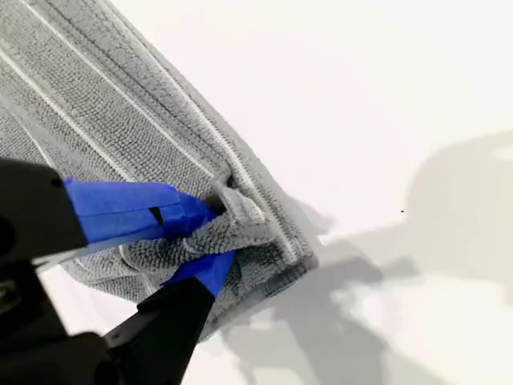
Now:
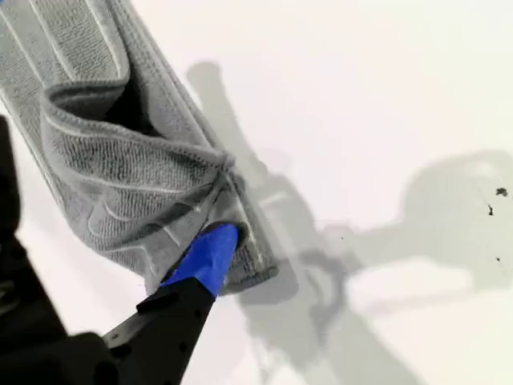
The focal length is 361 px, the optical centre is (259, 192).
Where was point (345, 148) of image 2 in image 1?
[375, 67]
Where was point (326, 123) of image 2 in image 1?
[344, 38]
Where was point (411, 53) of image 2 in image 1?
out of view
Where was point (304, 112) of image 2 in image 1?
[312, 30]
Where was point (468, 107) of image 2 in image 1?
out of view
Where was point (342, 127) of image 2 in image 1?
[367, 37]
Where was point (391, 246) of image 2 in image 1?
[458, 191]
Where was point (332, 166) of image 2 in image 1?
[360, 97]
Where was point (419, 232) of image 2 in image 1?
[496, 162]
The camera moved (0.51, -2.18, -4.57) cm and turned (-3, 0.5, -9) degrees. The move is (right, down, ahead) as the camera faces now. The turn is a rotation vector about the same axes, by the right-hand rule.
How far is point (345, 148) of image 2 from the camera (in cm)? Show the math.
In image 1: (375, 67)
Lens distortion: small
With the camera's turn undone = (375, 67) rotated by (3, -0.5, 9) degrees = (394, 66)
Parallax in y = 66 - 148 = -82 px
Pixels from centre = 66 - 192 = -126 px
Depth = (focal length * move down - pixels from centre * move ahead) / parallax = (361 * (-2.18) - (-126) * (-4.57)) / (-82) = (-786.98 - 575.82) / (-82) = -1362.8 / (-82) = 16.6 cm
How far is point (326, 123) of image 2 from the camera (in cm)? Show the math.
In image 1: (344, 38)
Lens distortion: small
With the camera's turn undone = (344, 38) rotated by (3, -0.5, 9) degrees = (368, 31)
Parallax in y = 31 - 123 = -92 px
Pixels from centre = 31 - 192 = -161 px
Depth = (focal length * move down - pixels from centre * move ahead) / parallax = (361 * (-2.18) - (-161) * (-4.57)) / (-92) = (-786.98 - 735.77) / (-92) = -1522.75 / (-92) = 16.6 cm
